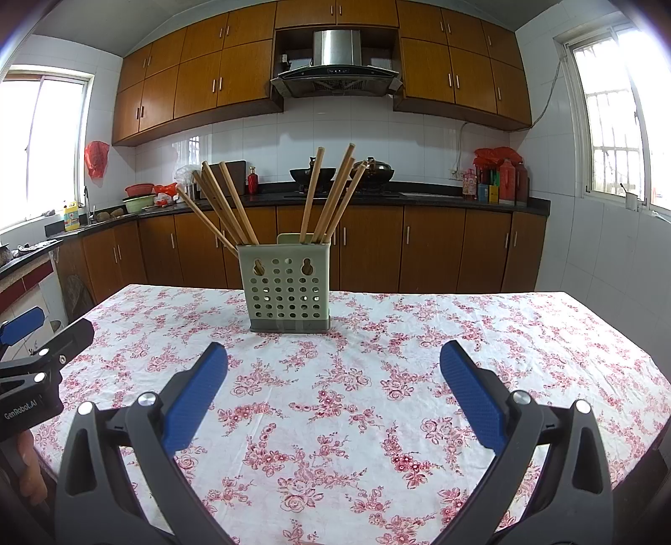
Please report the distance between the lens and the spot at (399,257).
1.55 m
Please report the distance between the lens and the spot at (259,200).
1.49 m
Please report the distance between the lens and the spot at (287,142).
1.85 m
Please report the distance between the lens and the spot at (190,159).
1.90 m
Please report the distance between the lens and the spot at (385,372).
0.31 m
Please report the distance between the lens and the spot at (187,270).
1.62 m
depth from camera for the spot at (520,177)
1.51 m
